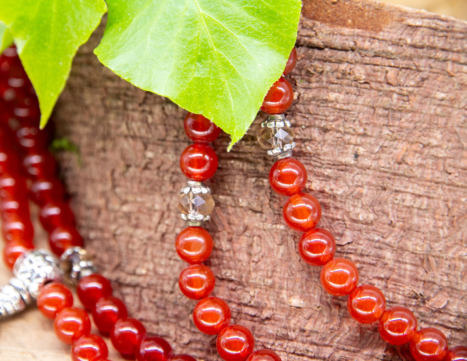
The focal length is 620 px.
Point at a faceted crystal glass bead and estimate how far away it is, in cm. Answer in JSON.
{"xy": [275, 137], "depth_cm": 12.8}
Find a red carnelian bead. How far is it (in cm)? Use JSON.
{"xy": [302, 212], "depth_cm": 12.7}
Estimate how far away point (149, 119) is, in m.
0.14
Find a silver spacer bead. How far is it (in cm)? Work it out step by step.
Pixel: (37, 270)
Edge pixels: (14, 276), (58, 265)
Span in the image = sqrt((58 - 14)**2 + (276 - 265)**2) = 45 px
Real span ~ 1.0 cm
Depth = focal length * real span / span in the image = 620 * 1.0 / 45 = 13.8 cm
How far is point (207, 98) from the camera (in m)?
0.12
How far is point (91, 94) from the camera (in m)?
0.15
